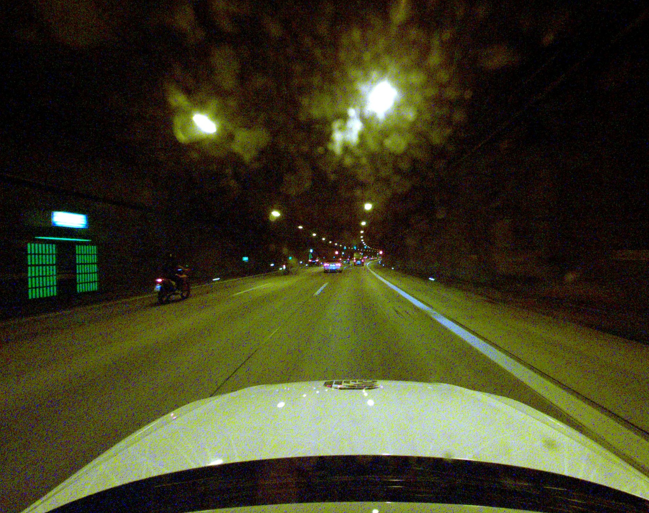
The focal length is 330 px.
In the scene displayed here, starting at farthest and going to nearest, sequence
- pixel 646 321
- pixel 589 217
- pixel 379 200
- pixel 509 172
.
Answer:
pixel 379 200
pixel 509 172
pixel 589 217
pixel 646 321

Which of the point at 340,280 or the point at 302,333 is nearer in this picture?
the point at 302,333

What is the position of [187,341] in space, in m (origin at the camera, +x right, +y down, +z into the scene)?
(-2.53, 1.56, 6.33)

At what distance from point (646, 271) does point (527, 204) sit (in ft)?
15.3

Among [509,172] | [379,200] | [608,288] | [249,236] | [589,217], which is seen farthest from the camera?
[249,236]

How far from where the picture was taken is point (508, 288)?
11873mm

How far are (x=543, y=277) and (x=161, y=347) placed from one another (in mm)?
10247

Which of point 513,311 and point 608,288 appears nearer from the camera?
point 608,288

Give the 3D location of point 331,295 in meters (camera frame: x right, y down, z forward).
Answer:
(0.33, 1.55, 13.33)

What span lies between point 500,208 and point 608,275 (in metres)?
5.64

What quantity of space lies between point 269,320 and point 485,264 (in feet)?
33.6

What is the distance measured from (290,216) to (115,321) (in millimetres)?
19099

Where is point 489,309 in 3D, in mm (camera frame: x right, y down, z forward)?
(4602, 1471, 8859)

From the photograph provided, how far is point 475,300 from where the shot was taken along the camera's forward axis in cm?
1078

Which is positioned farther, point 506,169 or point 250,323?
point 506,169

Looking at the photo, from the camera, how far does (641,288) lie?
629 centimetres

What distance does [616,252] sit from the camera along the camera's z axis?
22.4ft

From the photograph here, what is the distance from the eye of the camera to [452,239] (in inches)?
728

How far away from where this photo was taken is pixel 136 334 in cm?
705

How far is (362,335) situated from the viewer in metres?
6.40

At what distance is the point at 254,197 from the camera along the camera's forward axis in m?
22.1

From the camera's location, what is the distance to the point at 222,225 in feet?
88.7

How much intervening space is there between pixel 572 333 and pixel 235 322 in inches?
280
